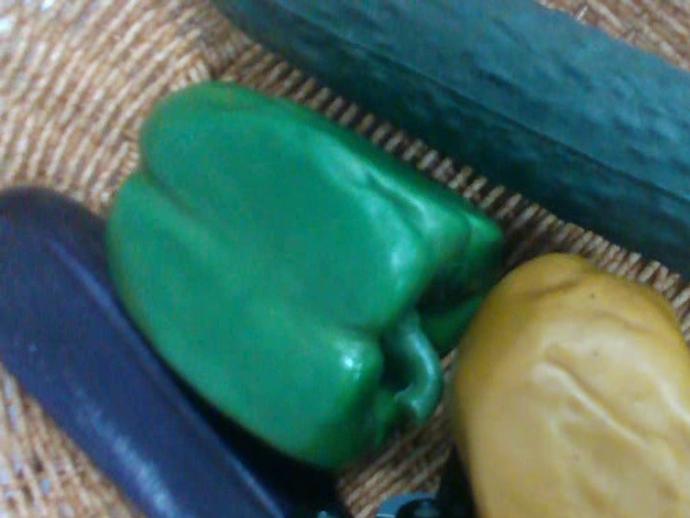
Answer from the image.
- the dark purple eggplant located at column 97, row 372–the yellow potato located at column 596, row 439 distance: 0.120 m
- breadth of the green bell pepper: 0.079 m
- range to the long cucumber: 0.163 m
